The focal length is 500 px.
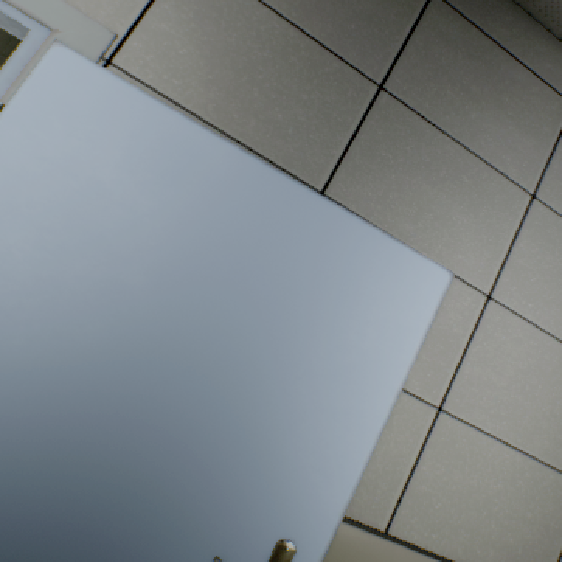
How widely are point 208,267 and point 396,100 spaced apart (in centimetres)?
97

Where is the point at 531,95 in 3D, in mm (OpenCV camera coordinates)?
(1094, -811, 1957)

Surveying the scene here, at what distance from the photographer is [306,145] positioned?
177 cm

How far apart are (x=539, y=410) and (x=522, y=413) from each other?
9cm

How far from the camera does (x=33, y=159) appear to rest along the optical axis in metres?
1.50

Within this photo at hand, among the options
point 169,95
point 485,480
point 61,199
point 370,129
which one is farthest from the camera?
point 485,480

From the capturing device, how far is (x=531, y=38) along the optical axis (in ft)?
6.39

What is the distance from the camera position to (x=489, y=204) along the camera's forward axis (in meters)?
1.93

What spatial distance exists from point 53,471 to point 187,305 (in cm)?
55

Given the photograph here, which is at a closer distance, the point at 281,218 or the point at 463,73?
the point at 281,218

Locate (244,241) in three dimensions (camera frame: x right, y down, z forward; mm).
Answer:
(-103, -131, 1575)

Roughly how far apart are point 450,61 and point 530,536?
197 cm

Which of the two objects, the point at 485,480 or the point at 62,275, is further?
the point at 485,480

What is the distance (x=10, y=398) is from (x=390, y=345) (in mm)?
1087

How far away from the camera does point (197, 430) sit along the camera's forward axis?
1559mm

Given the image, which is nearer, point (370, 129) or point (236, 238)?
point (236, 238)

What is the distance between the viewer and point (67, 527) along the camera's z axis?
4.99 ft

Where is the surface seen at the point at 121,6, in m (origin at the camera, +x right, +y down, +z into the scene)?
(-0.51, -0.90, 1.63)

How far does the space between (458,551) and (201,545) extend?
1.03 meters

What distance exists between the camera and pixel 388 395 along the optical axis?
5.35 feet

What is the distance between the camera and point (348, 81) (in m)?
1.79

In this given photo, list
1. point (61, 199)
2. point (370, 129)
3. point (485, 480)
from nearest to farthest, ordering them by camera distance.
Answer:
point (61, 199)
point (370, 129)
point (485, 480)

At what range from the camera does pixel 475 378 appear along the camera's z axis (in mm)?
1944
